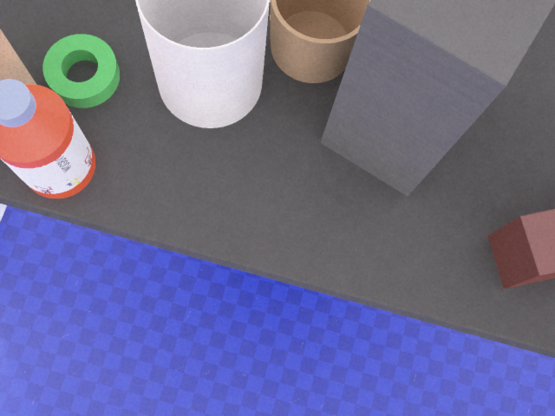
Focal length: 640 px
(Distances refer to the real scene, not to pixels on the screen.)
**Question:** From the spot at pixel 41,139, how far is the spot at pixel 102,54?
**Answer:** 5.7 in

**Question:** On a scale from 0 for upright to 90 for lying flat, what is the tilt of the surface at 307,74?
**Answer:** 4°

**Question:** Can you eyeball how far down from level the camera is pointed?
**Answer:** 74°

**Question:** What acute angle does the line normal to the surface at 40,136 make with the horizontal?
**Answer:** 35°

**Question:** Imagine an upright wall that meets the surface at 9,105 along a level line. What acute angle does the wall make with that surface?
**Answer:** 90°

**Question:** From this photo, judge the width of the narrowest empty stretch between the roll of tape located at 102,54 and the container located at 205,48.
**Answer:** 1.4 in

